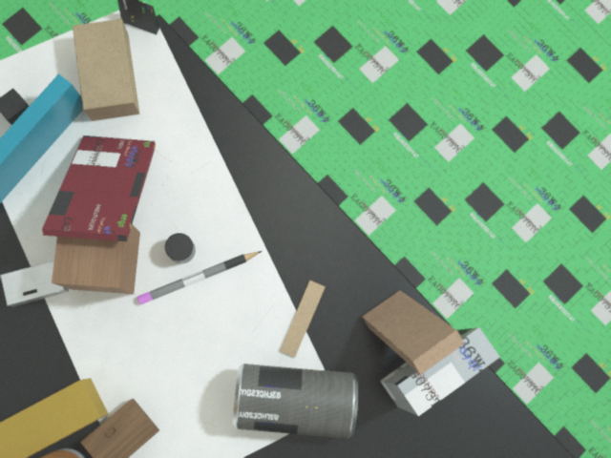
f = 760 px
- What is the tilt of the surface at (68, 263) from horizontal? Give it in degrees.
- Approx. 0 degrees.
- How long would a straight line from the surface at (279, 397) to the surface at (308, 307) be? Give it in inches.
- Approx. 5 inches.
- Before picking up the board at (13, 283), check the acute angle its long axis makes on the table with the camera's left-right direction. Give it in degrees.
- Approx. 16 degrees.
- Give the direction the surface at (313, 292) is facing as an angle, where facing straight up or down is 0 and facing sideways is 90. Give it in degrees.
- Approx. 0 degrees.
